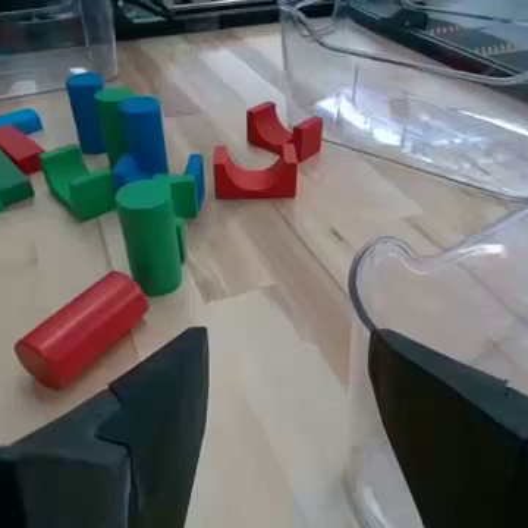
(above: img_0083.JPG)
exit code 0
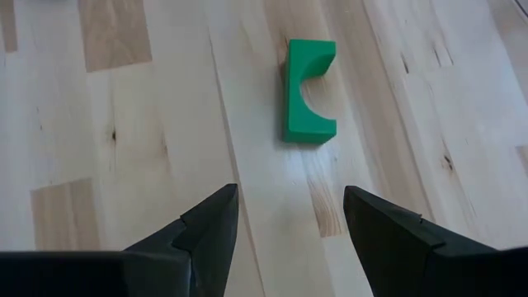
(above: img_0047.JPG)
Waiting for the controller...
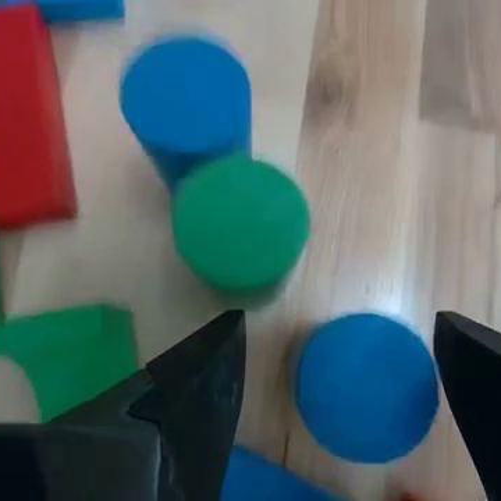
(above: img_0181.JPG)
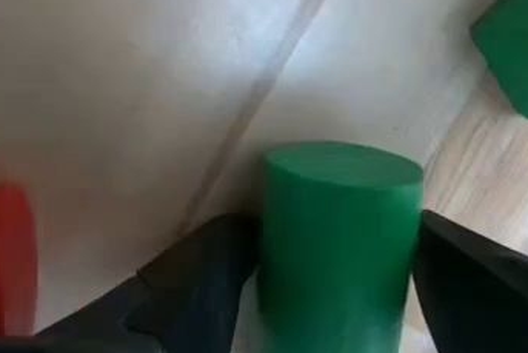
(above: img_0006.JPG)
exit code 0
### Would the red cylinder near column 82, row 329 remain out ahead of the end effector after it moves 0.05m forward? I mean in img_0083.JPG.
yes

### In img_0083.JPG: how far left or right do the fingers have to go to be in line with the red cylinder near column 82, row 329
left 0.096m

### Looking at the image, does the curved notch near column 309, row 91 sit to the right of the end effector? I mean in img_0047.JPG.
yes

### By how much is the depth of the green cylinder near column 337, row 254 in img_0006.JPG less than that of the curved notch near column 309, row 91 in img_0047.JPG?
0.108m

